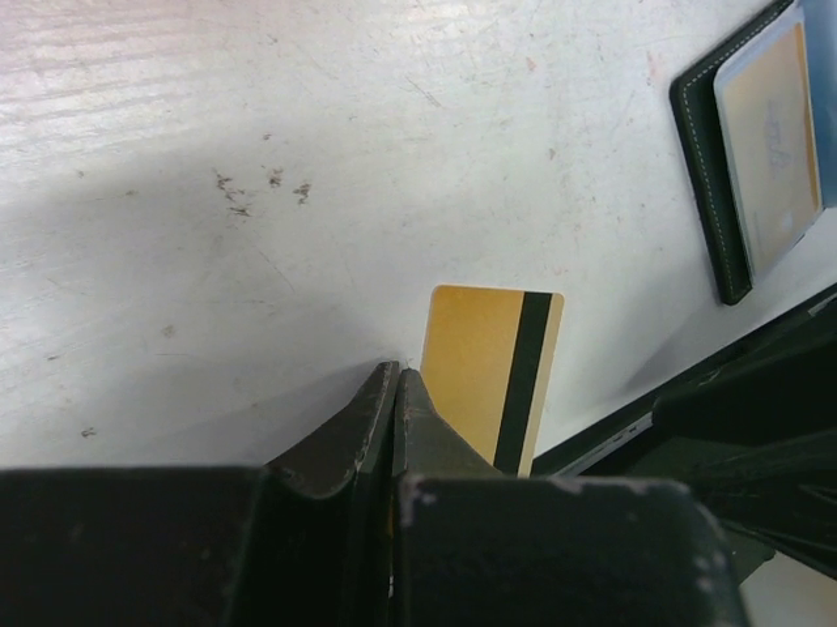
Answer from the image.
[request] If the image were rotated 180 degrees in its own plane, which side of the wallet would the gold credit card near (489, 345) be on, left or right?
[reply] right
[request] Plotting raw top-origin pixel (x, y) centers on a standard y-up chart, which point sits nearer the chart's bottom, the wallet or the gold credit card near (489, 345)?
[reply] the wallet
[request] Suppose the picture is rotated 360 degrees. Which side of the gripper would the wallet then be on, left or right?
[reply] right
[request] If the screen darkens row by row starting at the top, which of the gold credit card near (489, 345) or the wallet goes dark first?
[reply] the wallet
